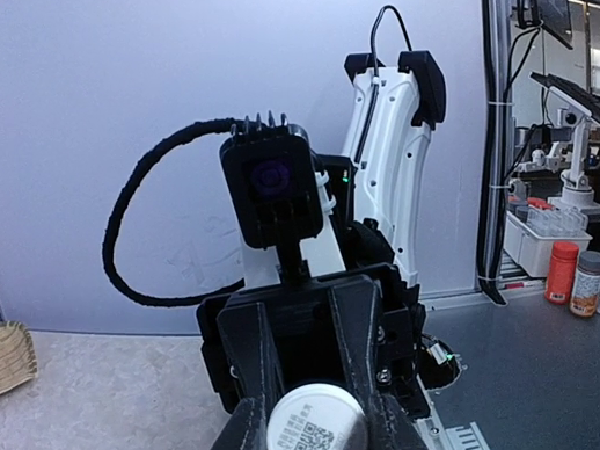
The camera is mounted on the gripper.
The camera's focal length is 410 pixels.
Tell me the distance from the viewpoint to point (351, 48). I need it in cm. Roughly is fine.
61

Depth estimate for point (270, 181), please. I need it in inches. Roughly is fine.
6

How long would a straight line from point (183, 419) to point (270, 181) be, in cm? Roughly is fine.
42

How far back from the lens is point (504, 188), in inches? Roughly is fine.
26

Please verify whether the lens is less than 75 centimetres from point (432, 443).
yes

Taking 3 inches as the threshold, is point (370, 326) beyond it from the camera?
yes

